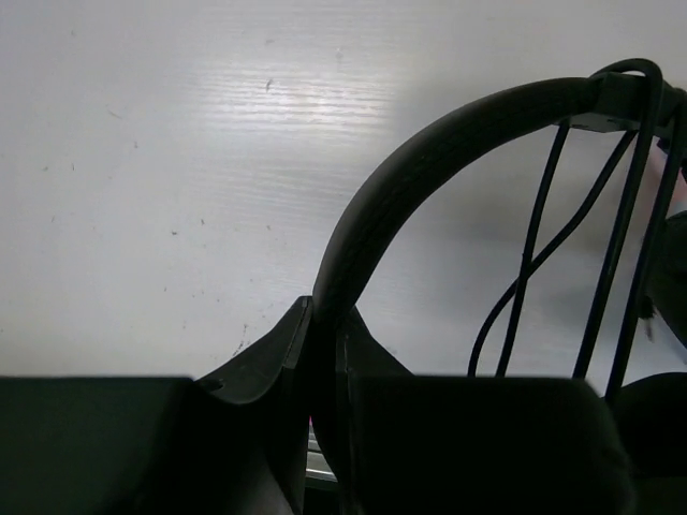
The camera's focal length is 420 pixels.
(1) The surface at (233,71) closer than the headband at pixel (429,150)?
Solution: No
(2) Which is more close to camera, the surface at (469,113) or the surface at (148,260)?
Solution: The surface at (469,113)
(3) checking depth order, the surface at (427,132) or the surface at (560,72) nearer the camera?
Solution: The surface at (427,132)
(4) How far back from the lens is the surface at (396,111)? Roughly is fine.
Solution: 275 mm
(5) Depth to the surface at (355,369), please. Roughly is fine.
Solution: 82 mm
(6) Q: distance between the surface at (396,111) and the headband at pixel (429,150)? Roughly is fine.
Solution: 181 mm
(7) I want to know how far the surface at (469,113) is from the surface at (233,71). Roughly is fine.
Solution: 221 mm
